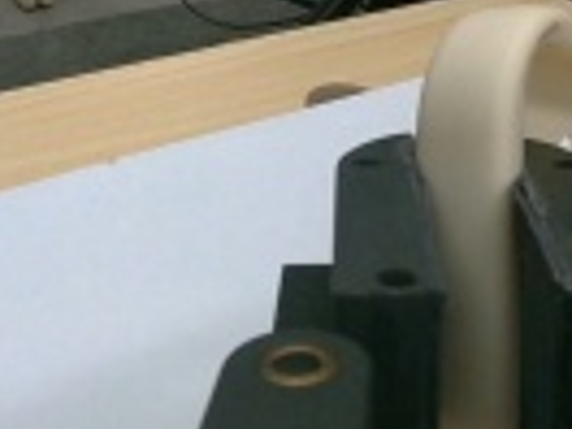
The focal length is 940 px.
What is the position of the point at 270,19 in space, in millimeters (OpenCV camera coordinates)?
(-27, -390, 1872)

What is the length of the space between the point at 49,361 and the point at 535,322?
0.912 feet

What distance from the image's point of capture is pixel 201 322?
362mm

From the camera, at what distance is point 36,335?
348 millimetres

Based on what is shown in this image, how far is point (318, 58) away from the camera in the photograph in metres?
0.56

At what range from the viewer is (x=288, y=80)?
21.04 inches

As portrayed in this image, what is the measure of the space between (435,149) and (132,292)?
279 mm

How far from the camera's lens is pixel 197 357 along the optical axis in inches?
13.74

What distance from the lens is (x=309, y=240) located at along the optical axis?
1.329 feet

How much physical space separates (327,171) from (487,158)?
346mm

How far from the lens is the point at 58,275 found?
37.2 centimetres

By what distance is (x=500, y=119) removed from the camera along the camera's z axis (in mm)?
100

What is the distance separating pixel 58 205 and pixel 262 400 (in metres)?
0.35

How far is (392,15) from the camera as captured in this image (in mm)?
612

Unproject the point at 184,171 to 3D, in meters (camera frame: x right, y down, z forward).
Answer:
(-0.045, -0.020, 0.431)

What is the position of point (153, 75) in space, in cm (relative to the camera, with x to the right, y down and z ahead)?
(-7.1, -7.7, 52.4)
